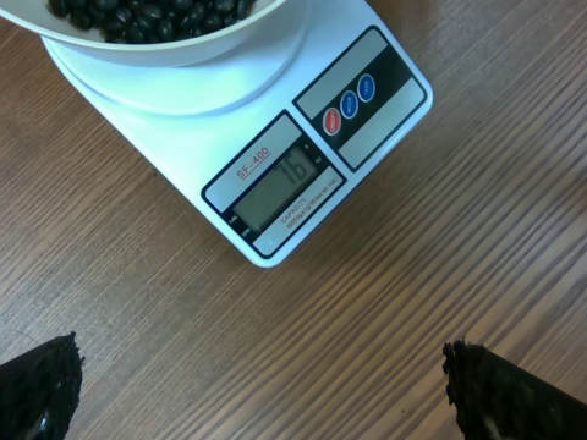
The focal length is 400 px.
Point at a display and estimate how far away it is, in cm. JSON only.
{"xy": [292, 171], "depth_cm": 22.8}
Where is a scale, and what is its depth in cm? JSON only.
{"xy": [265, 126], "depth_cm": 22.1}
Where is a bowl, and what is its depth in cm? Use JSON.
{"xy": [184, 53], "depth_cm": 14.4}
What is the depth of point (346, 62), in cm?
22.7
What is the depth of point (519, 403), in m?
0.074
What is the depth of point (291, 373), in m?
0.252
